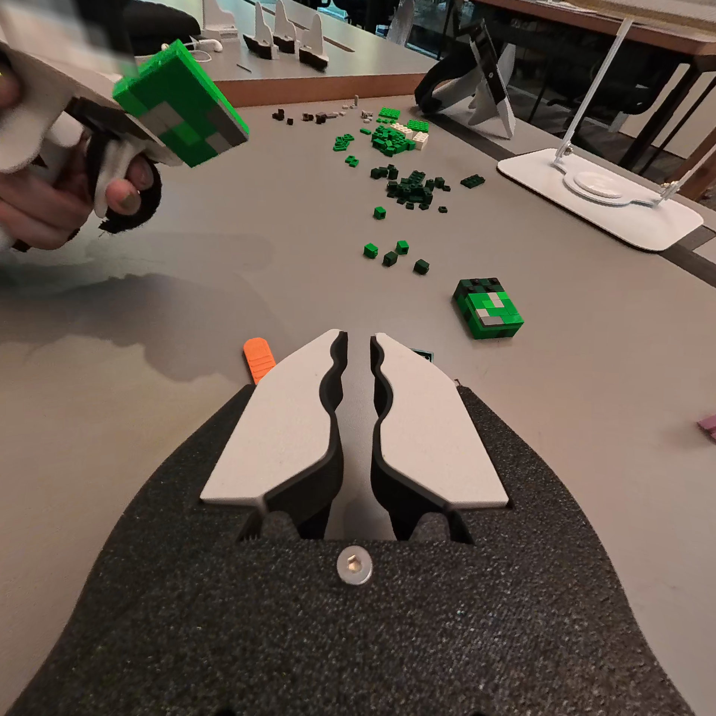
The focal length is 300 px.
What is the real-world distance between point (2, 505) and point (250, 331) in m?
0.141

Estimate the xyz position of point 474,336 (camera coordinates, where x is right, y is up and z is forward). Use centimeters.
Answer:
(8.7, 1.6, 22.6)

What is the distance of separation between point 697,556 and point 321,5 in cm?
489.8

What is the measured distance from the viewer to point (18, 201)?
0.513 feet

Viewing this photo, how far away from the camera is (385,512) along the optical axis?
5.93 inches

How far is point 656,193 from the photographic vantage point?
0.403 meters

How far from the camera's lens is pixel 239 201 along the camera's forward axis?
0.301m

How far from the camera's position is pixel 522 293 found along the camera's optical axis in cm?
26.2

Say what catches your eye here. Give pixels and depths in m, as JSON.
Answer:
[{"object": "grey tabletop", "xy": [232, 271], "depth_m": 0.241}]

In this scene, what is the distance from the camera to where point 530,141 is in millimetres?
489

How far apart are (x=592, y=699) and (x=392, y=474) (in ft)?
0.134

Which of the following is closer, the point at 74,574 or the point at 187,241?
the point at 74,574

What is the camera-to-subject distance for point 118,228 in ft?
0.565

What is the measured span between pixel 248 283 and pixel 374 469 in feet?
0.666

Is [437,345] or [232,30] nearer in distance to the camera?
[437,345]

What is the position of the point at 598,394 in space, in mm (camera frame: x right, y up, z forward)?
(165, -25, 206)

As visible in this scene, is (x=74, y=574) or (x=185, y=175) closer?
(x=74, y=574)

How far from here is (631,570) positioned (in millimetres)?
146
